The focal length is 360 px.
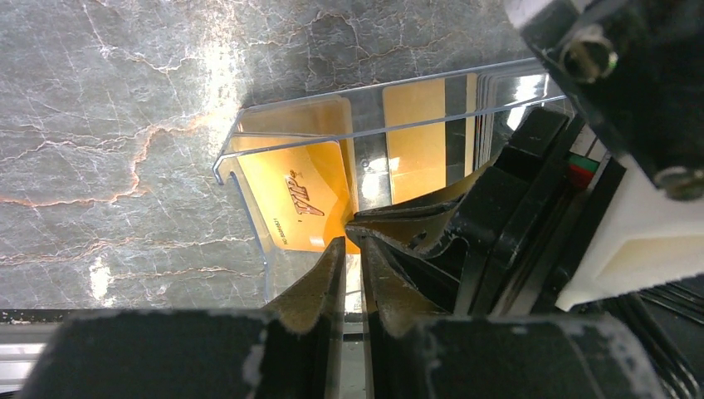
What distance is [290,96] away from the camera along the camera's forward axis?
196mm

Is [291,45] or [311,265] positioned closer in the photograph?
[291,45]

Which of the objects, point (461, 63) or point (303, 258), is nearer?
point (461, 63)

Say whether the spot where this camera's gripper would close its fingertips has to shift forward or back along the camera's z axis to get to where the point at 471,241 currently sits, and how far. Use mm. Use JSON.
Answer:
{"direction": "back", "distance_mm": 64}

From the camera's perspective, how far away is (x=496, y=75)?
0.678 feet

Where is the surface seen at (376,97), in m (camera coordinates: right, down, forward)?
(0.010, -0.058, 0.203)

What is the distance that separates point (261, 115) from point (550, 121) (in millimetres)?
145

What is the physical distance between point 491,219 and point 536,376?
0.06 m

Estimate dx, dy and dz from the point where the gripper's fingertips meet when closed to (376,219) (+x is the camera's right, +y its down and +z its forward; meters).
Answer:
(0.011, -0.010, 0.020)

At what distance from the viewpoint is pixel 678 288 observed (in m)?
0.09

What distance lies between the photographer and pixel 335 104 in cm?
20.1

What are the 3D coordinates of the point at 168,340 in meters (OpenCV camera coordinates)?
(-0.017, 0.013, 0.032)

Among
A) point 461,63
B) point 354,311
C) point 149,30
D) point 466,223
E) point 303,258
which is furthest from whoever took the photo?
point 354,311

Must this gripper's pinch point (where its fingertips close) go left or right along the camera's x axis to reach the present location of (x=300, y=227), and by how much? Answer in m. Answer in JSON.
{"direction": "left", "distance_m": 0.034}

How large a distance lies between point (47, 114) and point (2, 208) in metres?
0.07

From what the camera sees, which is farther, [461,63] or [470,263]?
[461,63]

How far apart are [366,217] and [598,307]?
0.354 feet

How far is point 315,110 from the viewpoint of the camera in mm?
199

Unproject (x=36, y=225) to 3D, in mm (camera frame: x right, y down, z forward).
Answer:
(-192, 15, 212)

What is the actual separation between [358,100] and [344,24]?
0.04m

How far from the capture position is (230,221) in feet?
0.76

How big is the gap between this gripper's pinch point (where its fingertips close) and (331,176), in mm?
66

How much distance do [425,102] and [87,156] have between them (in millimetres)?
191

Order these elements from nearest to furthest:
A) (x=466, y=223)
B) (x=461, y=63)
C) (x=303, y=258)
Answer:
1. (x=466, y=223)
2. (x=461, y=63)
3. (x=303, y=258)

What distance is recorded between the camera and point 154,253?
0.24m

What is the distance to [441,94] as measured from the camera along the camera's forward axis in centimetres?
20.6

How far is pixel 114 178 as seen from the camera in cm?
20.5
